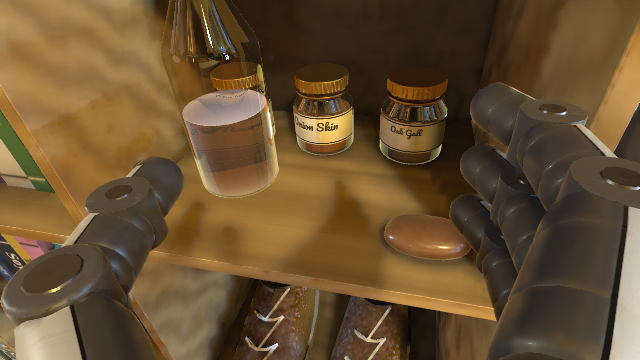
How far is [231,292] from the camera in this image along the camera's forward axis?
516 mm

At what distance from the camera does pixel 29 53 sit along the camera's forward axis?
213 millimetres

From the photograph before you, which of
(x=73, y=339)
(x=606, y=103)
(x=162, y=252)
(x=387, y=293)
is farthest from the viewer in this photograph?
(x=162, y=252)

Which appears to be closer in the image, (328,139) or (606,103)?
(606,103)

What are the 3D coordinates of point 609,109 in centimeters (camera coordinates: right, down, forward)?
(10.7, -2.6, 13.0)

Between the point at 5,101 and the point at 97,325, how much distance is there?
0.207m

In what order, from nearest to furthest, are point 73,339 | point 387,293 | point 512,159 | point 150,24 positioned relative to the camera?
point 73,339 < point 512,159 < point 387,293 < point 150,24

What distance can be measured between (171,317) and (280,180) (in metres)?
0.199

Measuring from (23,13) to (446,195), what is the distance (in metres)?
0.316

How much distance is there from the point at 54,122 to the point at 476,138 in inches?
13.96

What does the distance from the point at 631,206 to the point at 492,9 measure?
32.8cm

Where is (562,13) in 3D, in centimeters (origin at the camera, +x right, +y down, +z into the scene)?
(11.9, -8.2, 17.3)

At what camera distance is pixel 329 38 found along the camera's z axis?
378 mm

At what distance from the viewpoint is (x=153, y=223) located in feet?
0.379

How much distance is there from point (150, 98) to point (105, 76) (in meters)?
0.050

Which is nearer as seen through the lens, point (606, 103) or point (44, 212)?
point (606, 103)

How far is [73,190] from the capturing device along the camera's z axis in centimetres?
25.1

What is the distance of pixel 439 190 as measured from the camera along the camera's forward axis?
0.995 ft

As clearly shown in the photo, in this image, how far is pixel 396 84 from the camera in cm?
30.0

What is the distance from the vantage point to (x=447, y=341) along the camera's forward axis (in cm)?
40.2

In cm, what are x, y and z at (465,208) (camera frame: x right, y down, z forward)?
(5.7, 1.1, 13.7)

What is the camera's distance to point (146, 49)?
30.5 centimetres

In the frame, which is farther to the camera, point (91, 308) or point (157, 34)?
point (157, 34)
